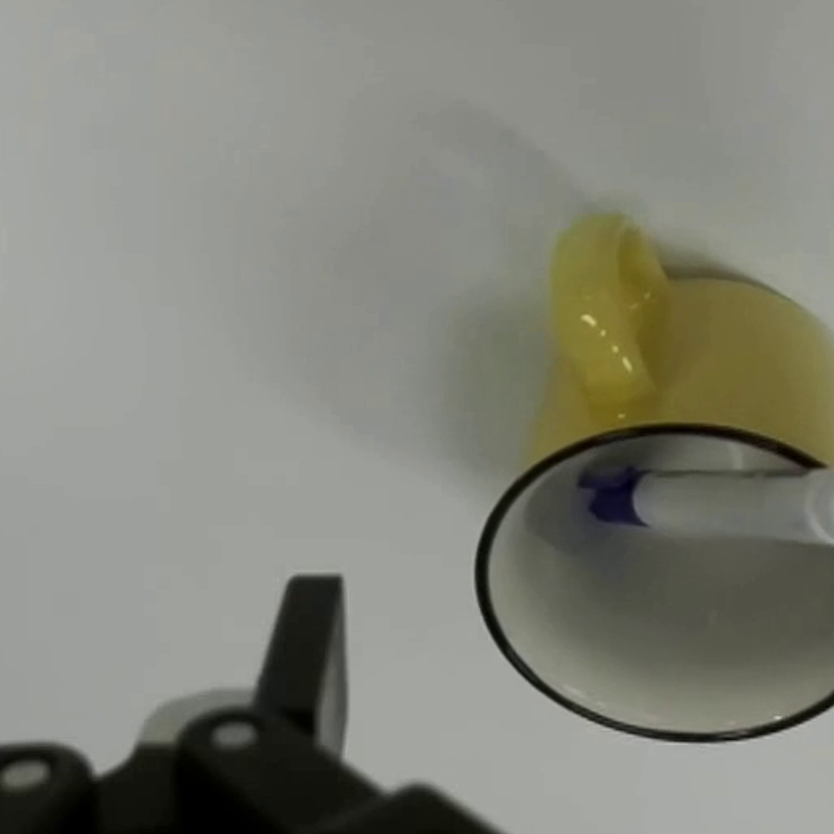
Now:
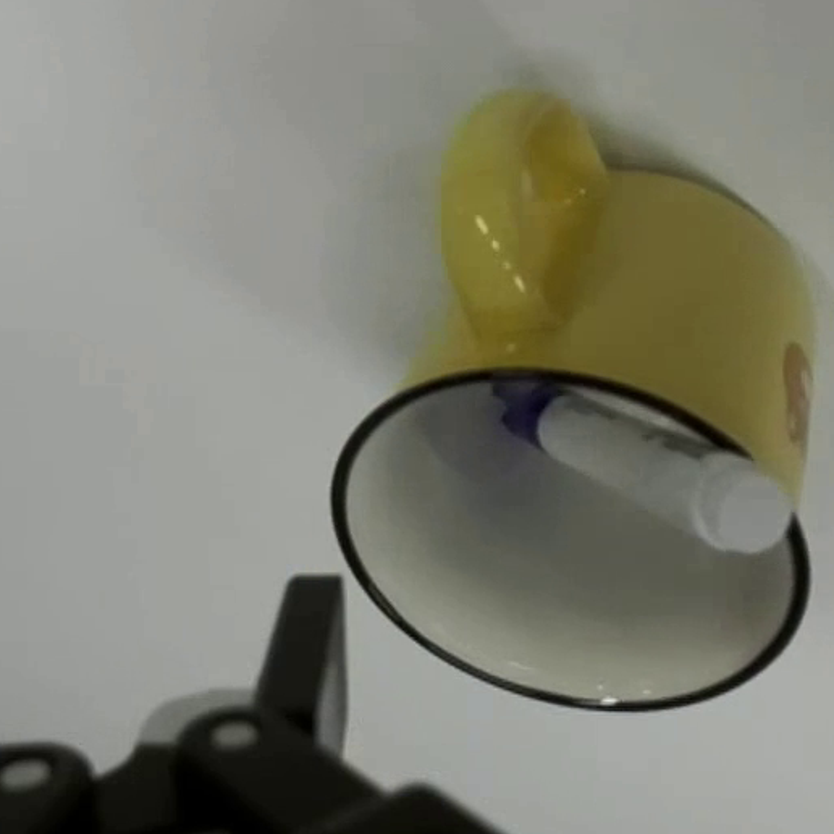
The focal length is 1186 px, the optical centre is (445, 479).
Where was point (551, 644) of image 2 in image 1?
[674, 687]
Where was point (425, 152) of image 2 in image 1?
[506, 286]
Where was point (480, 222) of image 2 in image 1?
[588, 317]
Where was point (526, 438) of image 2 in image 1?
[624, 518]
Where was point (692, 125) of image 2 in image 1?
[732, 235]
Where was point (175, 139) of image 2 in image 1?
[287, 302]
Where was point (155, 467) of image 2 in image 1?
[265, 607]
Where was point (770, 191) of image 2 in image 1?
[803, 282]
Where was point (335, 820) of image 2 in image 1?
on the gripper
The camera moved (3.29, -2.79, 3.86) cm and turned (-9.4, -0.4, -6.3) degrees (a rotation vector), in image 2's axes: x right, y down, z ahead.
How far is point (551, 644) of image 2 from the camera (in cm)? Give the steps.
Same point in image 1: (674, 687)
Lens distortion: small
Corrected for the turn = (674, 687) rotated by (9.4, 0.4, 6.3) degrees = (665, 515)
Disparity in y = 515 - 644 = -129 px
Pixels from centre = 515 - 479 = 36 px
Depth = (focal length × move down - pixels from centre × move ahead) / disparity = (1186 × (-2.79) - 36 × 3.86) / (-129) = (-3308.94 - 138.96) / (-129) = -3447.9 / (-129) = 26.7 cm
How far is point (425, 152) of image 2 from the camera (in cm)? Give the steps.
Same point in image 1: (506, 286)
Lens distortion: small
Corrected for the turn = (506, 286) rotated by (9.4, 0.4, 6.3) degrees = (550, 88)
Disparity in x = 550 - 425 = 125 px
Pixels from centre = 550 - 445 = 105 px
Depth = (focal length × move right - pixels from centre × move ahead) / disparity = (1186 × 3.29 - 105 × 3.86) / 125 = (3901.94 - 405.3) / 125 = 3496.64 / 125 = 28.0 cm
